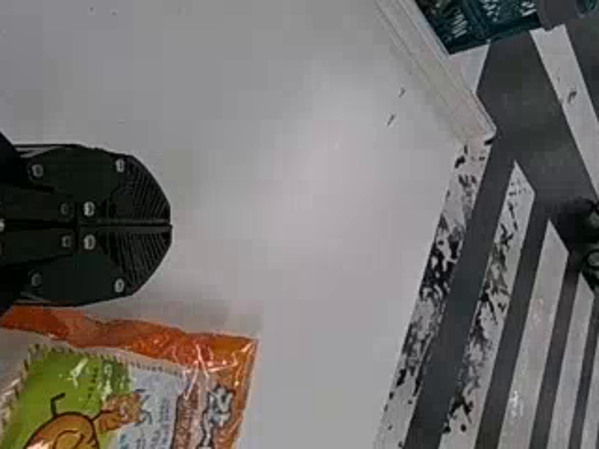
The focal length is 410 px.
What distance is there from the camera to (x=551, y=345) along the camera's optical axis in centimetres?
306.7

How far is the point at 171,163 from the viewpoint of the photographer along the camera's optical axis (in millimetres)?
275

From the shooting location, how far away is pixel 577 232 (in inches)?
134.62

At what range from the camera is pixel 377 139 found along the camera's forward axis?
421mm

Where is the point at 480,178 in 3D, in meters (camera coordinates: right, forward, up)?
(0.979, 2.206, 0.250)

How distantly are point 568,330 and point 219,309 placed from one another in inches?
152.47

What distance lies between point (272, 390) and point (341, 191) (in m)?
0.187

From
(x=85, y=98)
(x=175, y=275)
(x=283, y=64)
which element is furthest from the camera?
(x=283, y=64)

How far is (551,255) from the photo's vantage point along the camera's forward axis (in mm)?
3012

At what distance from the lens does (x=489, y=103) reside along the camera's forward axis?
2.256 m

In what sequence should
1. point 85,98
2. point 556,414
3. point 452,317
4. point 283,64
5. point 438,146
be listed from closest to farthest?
point 85,98, point 283,64, point 438,146, point 452,317, point 556,414

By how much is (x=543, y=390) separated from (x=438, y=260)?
185.9 centimetres

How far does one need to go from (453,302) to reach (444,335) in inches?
7.03

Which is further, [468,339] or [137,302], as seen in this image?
[468,339]

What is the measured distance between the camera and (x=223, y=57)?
29.9 cm

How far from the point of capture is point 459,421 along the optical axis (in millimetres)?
2141

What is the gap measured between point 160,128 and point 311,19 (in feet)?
0.586

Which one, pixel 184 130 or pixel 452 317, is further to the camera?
pixel 452 317

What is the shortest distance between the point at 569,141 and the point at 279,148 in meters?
3.647

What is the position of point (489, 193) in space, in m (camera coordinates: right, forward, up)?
(1.065, 2.282, 0.174)

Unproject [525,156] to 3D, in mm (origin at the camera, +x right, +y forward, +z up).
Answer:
(1457, 2624, 443)

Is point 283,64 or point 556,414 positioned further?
point 556,414

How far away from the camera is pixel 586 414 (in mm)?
3769
